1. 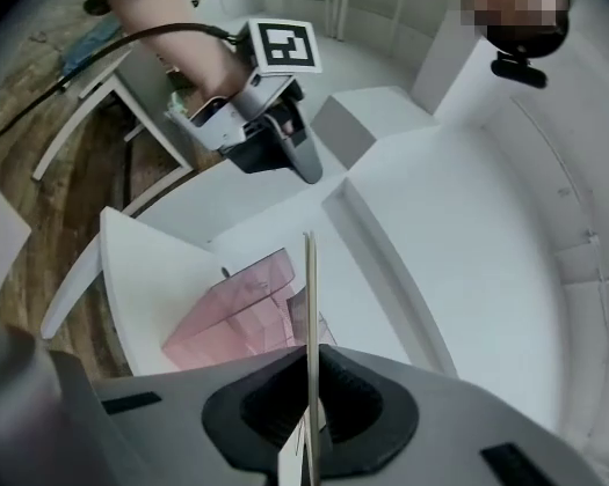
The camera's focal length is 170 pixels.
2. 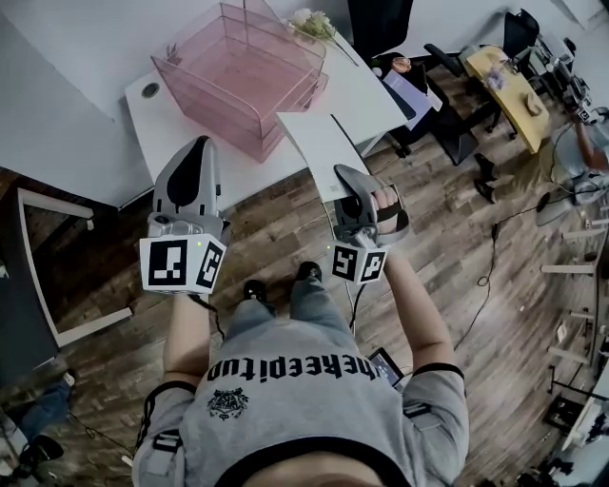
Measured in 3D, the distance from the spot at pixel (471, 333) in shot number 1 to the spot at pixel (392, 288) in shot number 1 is 52.2 centimeters.
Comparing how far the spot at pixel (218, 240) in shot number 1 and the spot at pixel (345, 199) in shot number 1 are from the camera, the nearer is the spot at pixel (218, 240) in shot number 1.
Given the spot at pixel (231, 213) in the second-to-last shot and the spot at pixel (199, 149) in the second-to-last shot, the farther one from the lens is the spot at pixel (199, 149) in the second-to-last shot.
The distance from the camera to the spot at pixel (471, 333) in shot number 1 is 61.8 centimeters.
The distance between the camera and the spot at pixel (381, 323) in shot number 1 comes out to 80.6 centimeters.
